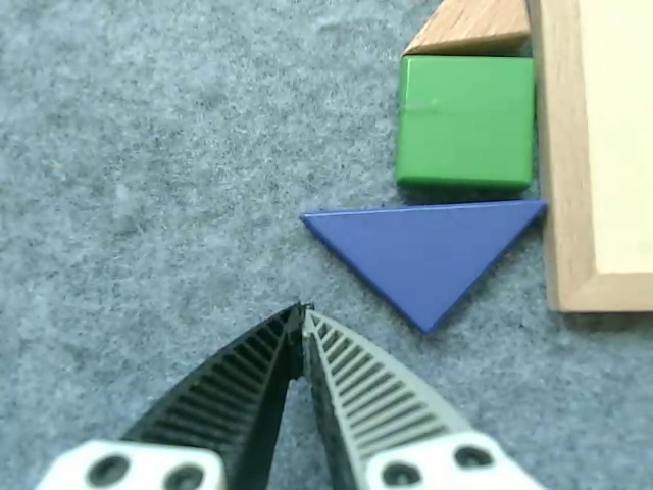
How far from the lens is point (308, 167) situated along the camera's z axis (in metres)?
0.13

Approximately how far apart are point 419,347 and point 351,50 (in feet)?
0.28

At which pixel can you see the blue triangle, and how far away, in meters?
(429, 251), 0.116 meters

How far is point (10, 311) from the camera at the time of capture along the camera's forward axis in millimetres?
134

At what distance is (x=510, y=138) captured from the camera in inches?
4.58

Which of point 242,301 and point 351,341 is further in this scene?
point 242,301

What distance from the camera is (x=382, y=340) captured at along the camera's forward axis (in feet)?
0.41

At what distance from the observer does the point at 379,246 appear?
11.8 cm

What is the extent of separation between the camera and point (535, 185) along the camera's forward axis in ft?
0.40

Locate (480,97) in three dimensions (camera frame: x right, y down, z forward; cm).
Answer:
(3.9, -3.7, 11.8)

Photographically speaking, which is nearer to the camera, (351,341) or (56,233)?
(351,341)

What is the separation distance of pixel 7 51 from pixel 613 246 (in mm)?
181

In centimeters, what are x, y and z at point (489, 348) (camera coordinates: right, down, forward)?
(4.3, 2.7, 12.3)

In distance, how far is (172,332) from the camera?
0.13 metres

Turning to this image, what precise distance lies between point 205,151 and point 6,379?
87 mm

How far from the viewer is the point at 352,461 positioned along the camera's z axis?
7.4cm
